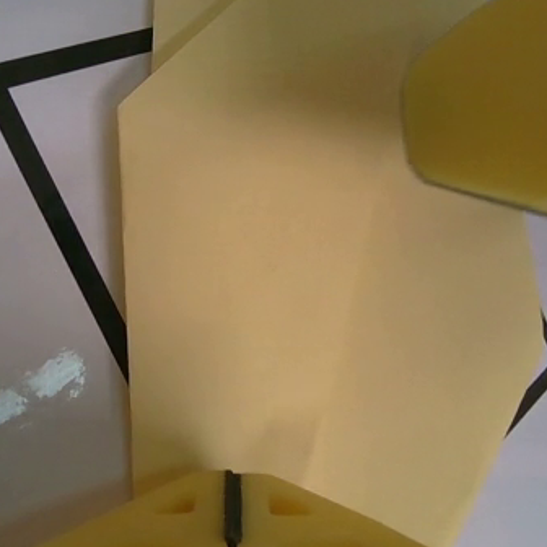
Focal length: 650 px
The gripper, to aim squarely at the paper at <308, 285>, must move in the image up.
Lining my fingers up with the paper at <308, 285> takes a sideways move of 1.4 cm right.
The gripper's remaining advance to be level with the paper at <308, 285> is 3.6 cm.
